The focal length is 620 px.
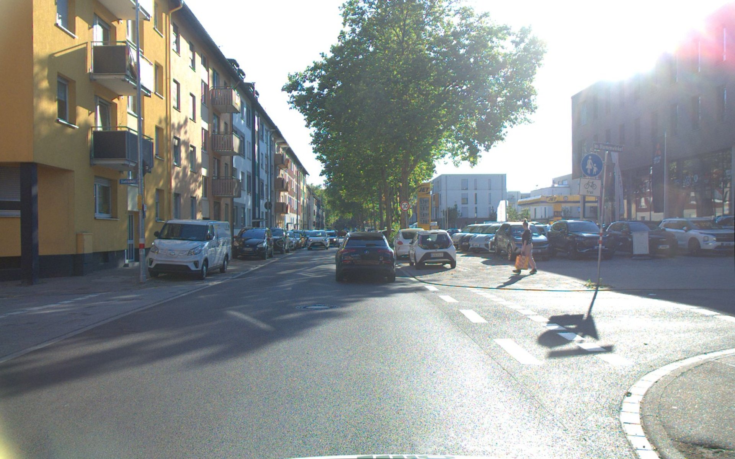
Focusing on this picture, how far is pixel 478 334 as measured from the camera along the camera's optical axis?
28.9 ft

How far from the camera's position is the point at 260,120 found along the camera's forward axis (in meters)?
61.4

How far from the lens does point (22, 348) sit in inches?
324

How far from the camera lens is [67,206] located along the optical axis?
1986 cm

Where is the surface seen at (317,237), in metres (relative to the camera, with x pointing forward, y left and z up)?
(49.81, 4.53, -0.93)

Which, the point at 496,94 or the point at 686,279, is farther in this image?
the point at 496,94

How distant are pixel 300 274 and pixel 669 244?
53.9 feet

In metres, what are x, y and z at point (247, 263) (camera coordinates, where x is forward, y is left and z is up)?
(29.69, 6.04, -1.73)

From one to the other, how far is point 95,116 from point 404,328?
1731 cm

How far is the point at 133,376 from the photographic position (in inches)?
253

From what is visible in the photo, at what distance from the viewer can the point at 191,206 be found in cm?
3571

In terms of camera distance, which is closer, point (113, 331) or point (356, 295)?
point (113, 331)

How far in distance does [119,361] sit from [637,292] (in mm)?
11489

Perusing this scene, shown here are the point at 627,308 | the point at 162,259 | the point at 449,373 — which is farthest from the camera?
the point at 162,259

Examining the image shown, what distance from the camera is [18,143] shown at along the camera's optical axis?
17537 mm

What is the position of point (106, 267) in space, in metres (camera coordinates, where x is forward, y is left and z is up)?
(22.74, 9.84, -1.47)

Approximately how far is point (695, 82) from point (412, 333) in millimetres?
35153

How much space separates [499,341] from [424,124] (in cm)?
2351

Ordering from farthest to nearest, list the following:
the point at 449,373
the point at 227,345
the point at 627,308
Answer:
the point at 627,308
the point at 227,345
the point at 449,373

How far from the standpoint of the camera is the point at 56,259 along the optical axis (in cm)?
1961

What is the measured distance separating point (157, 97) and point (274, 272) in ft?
36.8

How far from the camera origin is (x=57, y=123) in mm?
18874

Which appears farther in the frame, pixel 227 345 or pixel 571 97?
pixel 571 97
